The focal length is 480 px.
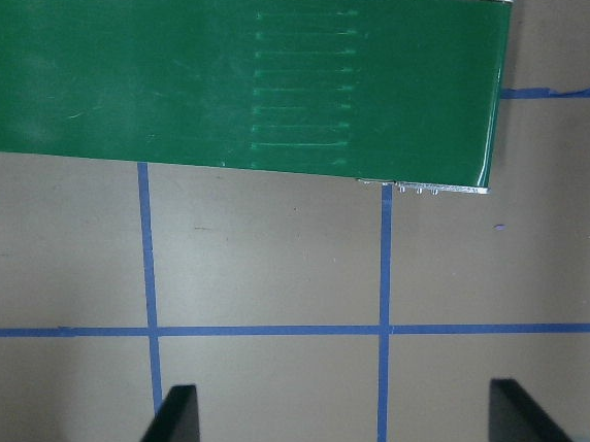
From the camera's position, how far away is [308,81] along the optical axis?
39.7 centimetres

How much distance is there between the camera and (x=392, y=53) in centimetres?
39.0

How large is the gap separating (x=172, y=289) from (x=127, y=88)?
8.33 inches

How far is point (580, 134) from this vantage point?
0.464 metres

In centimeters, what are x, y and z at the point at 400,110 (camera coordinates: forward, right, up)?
(39.7, 8.9, 9.3)

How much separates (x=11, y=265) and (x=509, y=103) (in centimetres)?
53.5

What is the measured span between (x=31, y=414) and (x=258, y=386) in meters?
0.257

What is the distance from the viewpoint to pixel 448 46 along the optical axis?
1.268ft

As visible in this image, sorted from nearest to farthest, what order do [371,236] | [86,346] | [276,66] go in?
1. [276,66]
2. [371,236]
3. [86,346]

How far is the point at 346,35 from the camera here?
39.0 cm

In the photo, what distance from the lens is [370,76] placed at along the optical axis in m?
0.394

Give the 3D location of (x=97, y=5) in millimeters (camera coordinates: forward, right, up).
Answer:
(395, -164, 179)

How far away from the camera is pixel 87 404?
537 mm

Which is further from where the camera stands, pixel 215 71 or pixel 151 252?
pixel 151 252

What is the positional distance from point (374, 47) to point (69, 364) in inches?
17.86

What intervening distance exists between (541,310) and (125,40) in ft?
1.582

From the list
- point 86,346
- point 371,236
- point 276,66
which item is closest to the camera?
point 276,66

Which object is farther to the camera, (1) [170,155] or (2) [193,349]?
(2) [193,349]

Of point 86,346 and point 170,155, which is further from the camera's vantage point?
point 86,346

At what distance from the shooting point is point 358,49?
1.283ft

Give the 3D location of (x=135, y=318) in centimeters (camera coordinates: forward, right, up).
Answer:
(51.6, -17.0, -10.5)

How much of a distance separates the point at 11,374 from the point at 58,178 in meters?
0.228

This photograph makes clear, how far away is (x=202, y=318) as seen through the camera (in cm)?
51.3
